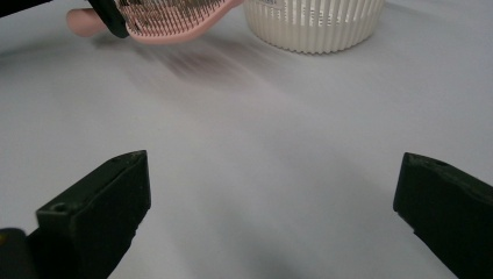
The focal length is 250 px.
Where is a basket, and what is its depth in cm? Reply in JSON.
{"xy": [327, 30], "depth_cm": 22.8}
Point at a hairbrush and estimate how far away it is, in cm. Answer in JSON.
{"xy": [159, 21], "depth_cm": 21.2}
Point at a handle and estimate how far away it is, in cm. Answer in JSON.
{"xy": [86, 24], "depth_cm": 28.1}
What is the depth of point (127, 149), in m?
0.203
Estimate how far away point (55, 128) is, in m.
0.229
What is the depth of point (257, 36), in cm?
28.4
